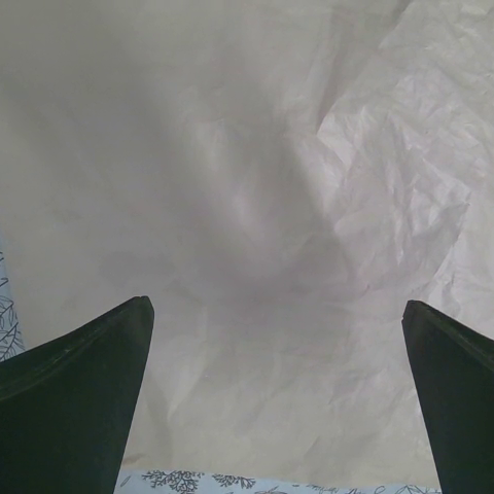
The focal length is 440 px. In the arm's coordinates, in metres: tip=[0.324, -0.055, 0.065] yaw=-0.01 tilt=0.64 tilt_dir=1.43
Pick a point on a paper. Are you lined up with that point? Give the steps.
Paper: pixel (279, 164)
Spot straight below the gripper: (270, 264)
Error right in the image ≈ 0.005 m
Error up in the image ≈ 0.045 m
Image right, in the arm's axes = (cos(yaw), sin(yaw)) = (cos(-0.01), sin(-0.01)) = (1.000, -0.010)
Image up, in the arm's axes = (-sin(yaw), cos(yaw)) = (0.010, 1.000)
Move = error right * image right + error up * image up = 0.005 * (1.000, -0.010) + 0.045 * (0.010, 1.000) = (0.005, 0.045) m
Target = tip + move = (0.324, -0.055) + (0.005, 0.045) = (0.329, -0.010) m
Length of the move = sqrt(0.005^2 + 0.045^2) = 0.045 m
Lined up (within 0.02 m)? 0.045 >= 0.02, so no
